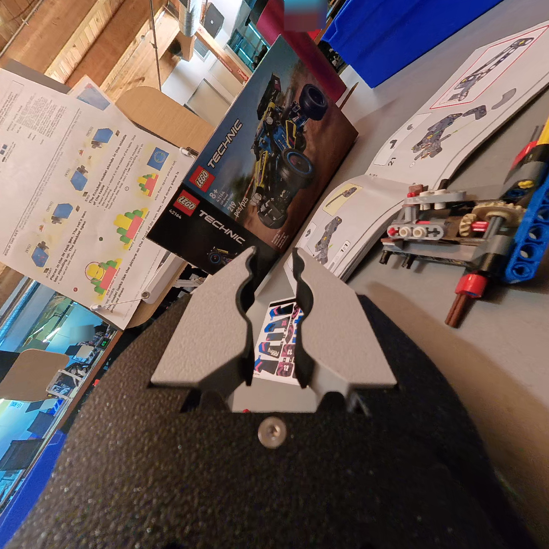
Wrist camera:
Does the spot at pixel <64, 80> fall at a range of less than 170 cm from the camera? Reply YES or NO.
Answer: NO
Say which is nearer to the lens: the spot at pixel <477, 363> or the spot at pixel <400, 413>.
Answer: Measured from the camera, the closer of the spot at pixel <477, 363> and the spot at pixel <400, 413> is the spot at pixel <400, 413>.
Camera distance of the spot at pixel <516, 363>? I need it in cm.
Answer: Measured from the camera, the spot at pixel <516, 363> is 8.7 cm away.
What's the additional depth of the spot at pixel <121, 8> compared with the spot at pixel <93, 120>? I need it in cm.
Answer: Along the optical axis, the spot at pixel <121, 8> is offset behind the spot at pixel <93, 120> by 352.2 cm.
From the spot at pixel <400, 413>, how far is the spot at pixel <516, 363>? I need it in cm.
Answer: The distance of the spot at pixel <400, 413> from the spot at pixel <516, 363> is about 6.7 cm.
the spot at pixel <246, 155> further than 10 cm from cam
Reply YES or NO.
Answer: YES
